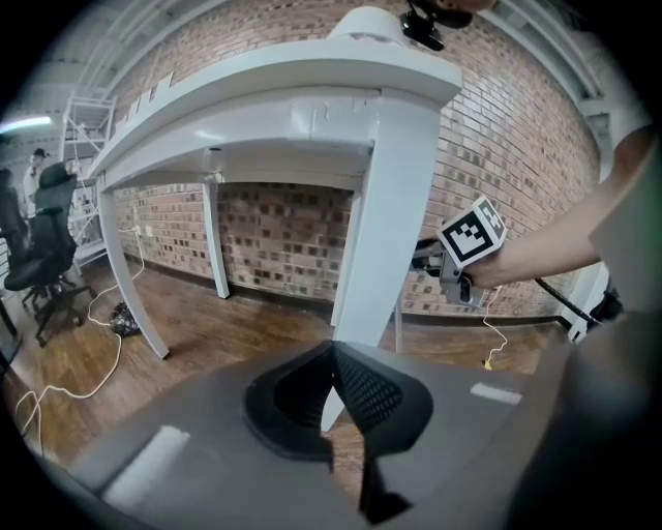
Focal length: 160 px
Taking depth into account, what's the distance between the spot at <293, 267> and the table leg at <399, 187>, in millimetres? 755mm
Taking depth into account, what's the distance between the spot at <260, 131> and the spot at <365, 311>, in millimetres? 197mm
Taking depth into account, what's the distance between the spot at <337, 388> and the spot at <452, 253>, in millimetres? 207mm
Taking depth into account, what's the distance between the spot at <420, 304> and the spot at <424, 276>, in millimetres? 187mm
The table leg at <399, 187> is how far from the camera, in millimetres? 107mm
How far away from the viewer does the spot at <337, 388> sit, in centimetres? 9.5cm
